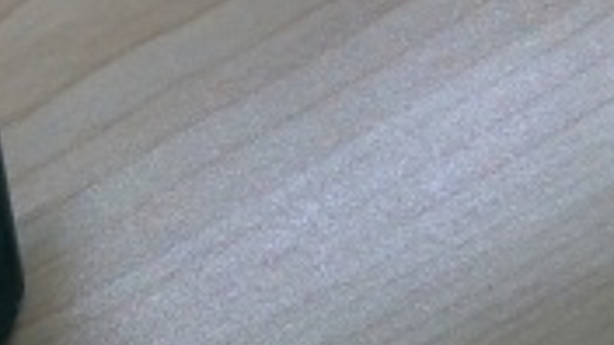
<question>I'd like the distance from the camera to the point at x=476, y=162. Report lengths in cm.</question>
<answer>10.3</answer>
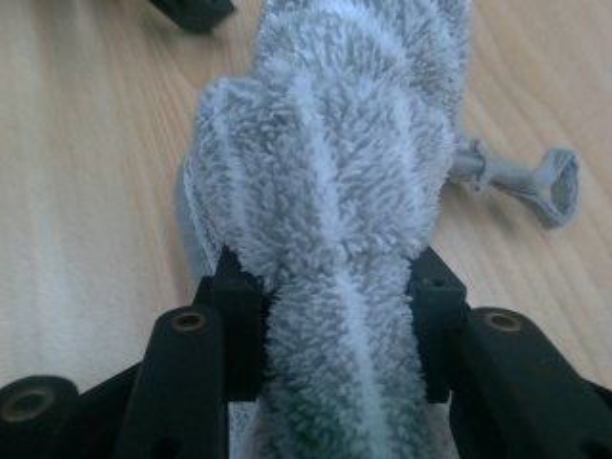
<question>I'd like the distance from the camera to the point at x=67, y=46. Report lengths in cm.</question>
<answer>17.4</answer>
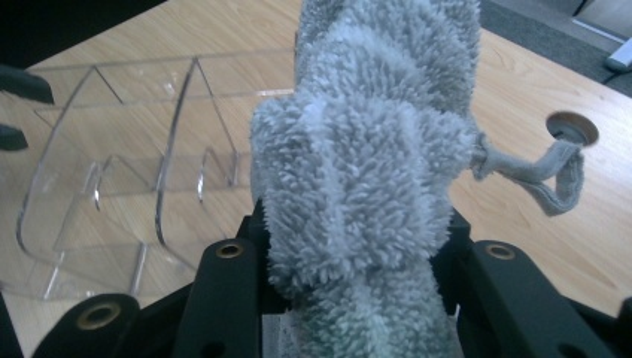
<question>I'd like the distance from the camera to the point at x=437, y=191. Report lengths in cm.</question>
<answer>7.2</answer>
